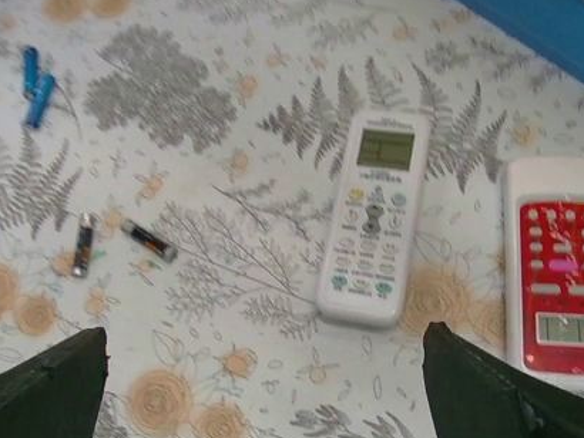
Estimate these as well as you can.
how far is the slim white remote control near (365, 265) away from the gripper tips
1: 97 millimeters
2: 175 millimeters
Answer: 2
